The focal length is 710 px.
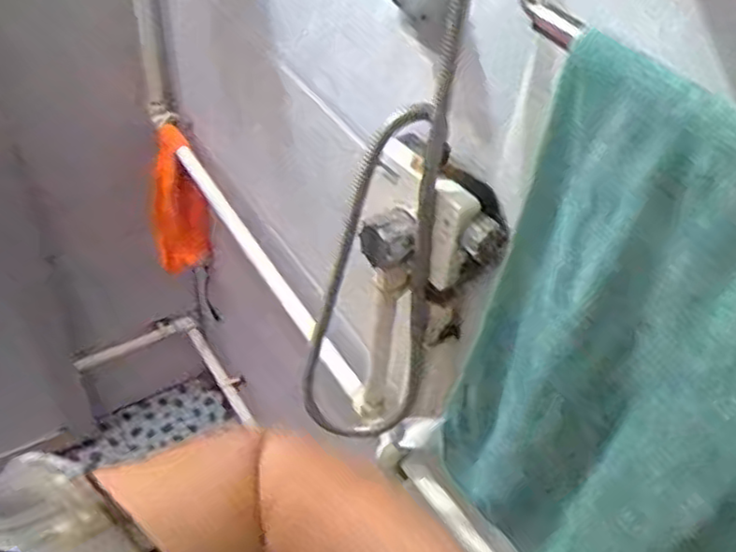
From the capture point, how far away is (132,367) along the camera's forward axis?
182.5cm

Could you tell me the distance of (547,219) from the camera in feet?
1.32

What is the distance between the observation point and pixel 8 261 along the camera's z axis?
1.55 metres

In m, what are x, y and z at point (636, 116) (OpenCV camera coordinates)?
(0.125, -0.075, 0.334)

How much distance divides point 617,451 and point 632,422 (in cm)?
3.1

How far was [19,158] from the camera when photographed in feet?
4.49

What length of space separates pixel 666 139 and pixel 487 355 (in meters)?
0.22

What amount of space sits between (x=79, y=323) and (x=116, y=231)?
11.93 inches

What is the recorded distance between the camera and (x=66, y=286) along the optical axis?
163.8 centimetres

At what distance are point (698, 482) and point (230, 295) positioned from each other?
1436mm

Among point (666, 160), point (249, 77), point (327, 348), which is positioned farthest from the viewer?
point (249, 77)

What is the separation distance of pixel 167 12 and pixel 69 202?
504 millimetres

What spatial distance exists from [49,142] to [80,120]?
81 millimetres

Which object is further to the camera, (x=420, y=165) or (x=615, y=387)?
(x=420, y=165)

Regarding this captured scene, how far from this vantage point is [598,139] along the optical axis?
355 mm

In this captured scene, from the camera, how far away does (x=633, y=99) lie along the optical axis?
0.33 m

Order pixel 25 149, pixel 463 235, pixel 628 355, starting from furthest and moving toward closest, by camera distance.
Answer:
pixel 25 149
pixel 463 235
pixel 628 355

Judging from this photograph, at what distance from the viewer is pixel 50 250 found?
156.4 cm

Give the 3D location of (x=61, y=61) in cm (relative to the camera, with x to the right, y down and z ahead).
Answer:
(-53.0, -37.1, 123.1)

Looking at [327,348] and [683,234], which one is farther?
[327,348]

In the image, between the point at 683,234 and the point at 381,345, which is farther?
the point at 381,345

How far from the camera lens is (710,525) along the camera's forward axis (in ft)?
1.20

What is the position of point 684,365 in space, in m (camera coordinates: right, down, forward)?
(0.157, 0.044, 0.354)
